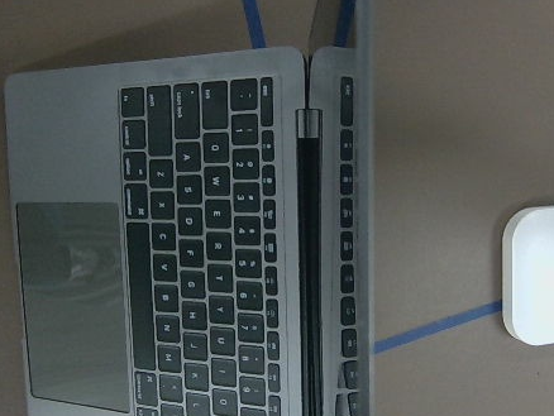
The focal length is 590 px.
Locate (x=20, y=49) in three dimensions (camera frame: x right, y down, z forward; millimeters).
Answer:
(-171, -106, 411)

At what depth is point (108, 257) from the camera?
0.38m

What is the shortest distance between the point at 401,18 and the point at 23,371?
0.38 m

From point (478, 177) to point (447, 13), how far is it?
0.443 feet

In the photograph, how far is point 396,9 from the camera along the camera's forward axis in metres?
0.46

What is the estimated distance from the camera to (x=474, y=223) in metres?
0.48

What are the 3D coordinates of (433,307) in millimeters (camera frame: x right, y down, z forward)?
(130, 83, 479)

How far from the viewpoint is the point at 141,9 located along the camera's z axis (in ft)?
1.39

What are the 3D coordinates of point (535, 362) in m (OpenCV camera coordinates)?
(0.231, 0.138, 0.506)

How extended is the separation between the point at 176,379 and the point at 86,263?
9.7 centimetres

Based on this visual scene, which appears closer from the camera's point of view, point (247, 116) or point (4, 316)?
point (247, 116)

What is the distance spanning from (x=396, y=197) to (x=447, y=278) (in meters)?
0.08

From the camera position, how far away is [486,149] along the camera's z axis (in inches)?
18.98

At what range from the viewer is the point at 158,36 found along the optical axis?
1.402ft

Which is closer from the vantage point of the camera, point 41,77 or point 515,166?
point 41,77

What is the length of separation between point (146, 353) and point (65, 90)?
17.7 cm

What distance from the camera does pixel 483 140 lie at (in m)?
0.48

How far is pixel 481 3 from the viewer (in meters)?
0.47

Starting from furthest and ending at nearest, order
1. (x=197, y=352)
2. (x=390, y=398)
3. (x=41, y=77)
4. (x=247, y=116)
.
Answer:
(x=390, y=398)
(x=41, y=77)
(x=197, y=352)
(x=247, y=116)

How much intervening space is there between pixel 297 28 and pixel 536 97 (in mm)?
213

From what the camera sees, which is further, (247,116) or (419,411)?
(419,411)

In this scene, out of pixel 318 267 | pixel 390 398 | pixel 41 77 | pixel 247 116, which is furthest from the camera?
pixel 390 398

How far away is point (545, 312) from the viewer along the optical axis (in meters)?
0.49
